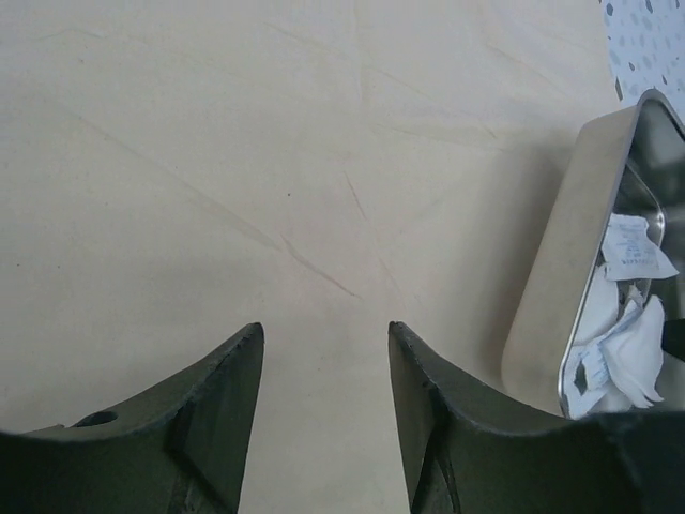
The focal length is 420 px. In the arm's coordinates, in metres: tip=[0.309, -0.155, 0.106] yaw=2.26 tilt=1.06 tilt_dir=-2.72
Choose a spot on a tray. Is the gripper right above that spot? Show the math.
Tray: pixel (558, 280)
Going straight down, the gripper lands at: (259, 327)
Error right in the image ≈ 0.166 m
Error up in the image ≈ 0.029 m
Image right, in the arm's axes = (cos(yaw), sin(yaw)) = (cos(2.26), sin(2.26)) = (-0.636, 0.772)
Image up, in the arm's axes = (-sin(yaw), cos(yaw)) = (-0.772, -0.636)
Move = error right * image right + error up * image up = 0.166 * (-0.636, 0.772) + 0.029 * (-0.772, -0.636) = (-0.128, 0.110) m
Goal = tip + move = (0.309, -0.155) + (-0.128, 0.110) = (0.181, -0.045) m
Length of the move = sqrt((-0.128)^2 + 0.110^2) = 0.169 m
Lined up (within 0.02 m)? 0.169 >= 0.02, so no
